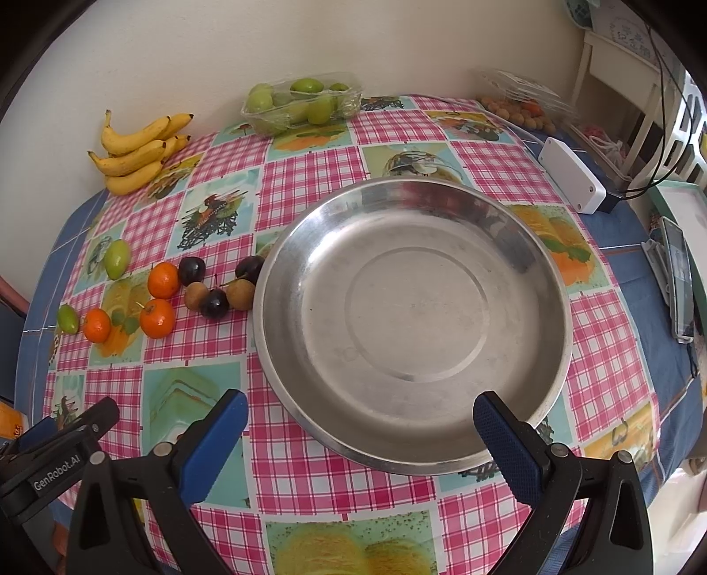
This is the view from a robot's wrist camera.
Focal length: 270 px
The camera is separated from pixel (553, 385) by 139 millimetres.
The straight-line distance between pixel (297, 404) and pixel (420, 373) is 88 millimetres.
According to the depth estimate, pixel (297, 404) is 150 millimetres from the camera.
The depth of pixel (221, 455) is 76 millimetres.
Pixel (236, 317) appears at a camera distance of 215 millimetres.
